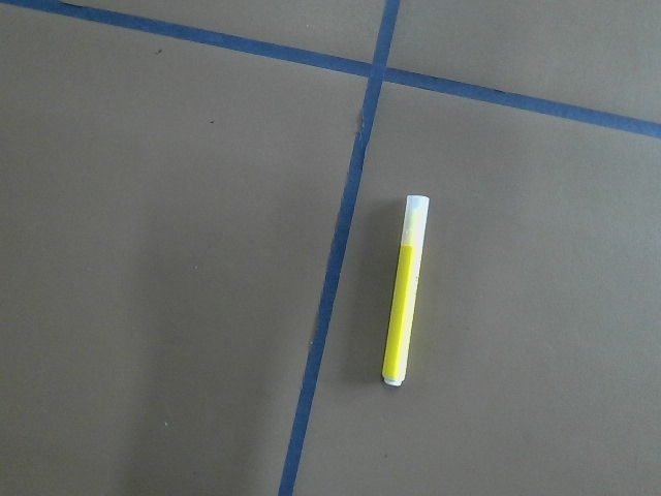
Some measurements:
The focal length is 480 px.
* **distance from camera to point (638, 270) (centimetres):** 34.0
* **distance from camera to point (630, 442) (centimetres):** 33.7
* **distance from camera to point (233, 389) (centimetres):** 34.1
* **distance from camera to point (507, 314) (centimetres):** 34.0
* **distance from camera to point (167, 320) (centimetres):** 34.3
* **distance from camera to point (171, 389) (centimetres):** 34.2
